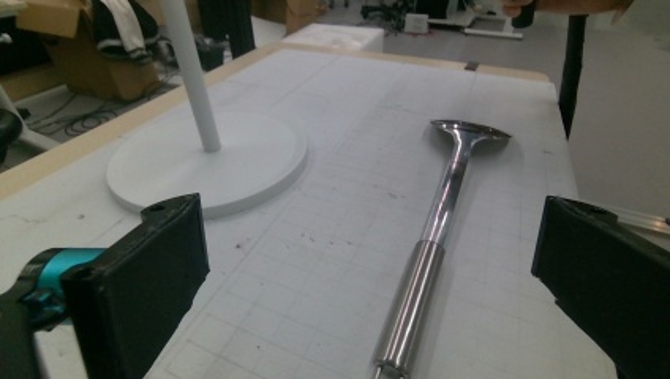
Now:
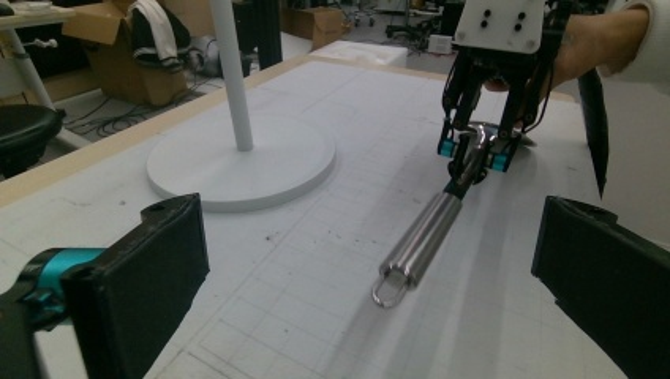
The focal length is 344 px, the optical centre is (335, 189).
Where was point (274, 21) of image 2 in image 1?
[244, 5]
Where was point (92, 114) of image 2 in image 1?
[58, 112]
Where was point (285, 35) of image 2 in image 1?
[256, 20]
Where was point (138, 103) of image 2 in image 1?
[107, 98]
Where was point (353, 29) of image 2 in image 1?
[327, 11]
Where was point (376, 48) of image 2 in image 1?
[352, 30]
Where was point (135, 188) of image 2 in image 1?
[94, 200]
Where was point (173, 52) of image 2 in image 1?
[139, 43]
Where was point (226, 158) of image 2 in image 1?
[192, 161]
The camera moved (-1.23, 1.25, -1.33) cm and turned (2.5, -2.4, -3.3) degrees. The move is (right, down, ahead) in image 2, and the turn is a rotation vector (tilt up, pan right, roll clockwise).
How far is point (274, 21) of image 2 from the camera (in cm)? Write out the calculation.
In image 1: (244, 5)
Lens distortion: small
Corrected for the turn = (244, 5) rotated by (-2.5, 2.4, 3.3) degrees = (271, 21)
Shift in x = 271 − 274 = -3 px, too small to triangulate
Estimated depth ≈ 141.5 cm
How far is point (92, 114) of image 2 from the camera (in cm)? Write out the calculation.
In image 1: (58, 112)
Lens distortion: small
Corrected for the turn = (58, 112) rotated by (-2.5, 2.4, 3.3) degrees = (88, 115)
Shift in x = 88 − 92 = -4 px, too small to triangulate
Estimated depth ≈ 205.6 cm
